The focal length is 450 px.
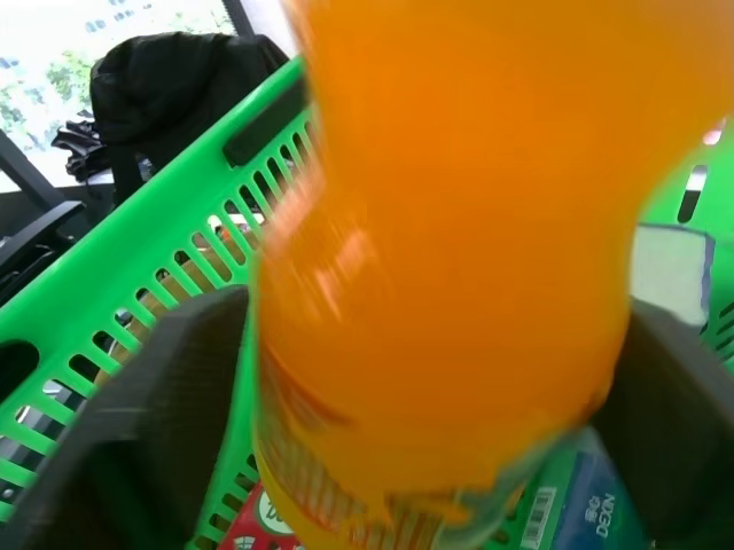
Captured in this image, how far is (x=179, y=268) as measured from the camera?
20.5 cm

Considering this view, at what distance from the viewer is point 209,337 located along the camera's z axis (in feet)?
0.254

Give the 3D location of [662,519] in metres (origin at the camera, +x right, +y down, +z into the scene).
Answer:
(0.045, 0.038, 0.069)

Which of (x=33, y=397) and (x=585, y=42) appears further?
(x=33, y=397)

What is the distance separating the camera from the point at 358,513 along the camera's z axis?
0.254 ft

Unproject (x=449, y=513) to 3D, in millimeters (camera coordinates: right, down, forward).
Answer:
(13, 40, 75)

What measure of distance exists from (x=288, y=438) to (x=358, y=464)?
1.5 cm

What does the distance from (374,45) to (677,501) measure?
0.267ft

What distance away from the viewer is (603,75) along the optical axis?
64 mm

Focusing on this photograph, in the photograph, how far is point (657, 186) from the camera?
2.84 inches

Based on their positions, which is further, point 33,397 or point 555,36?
point 33,397

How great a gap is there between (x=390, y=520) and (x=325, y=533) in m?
0.016

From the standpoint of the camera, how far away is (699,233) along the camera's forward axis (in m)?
0.192

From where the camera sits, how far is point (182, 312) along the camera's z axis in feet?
0.256

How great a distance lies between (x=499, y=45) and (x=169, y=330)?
6.6 cm

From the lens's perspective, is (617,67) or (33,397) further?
(33,397)

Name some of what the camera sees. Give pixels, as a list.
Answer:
- basket [150, 219]
- bottle [447, 264]
- black bag [173, 69]

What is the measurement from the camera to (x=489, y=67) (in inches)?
2.53
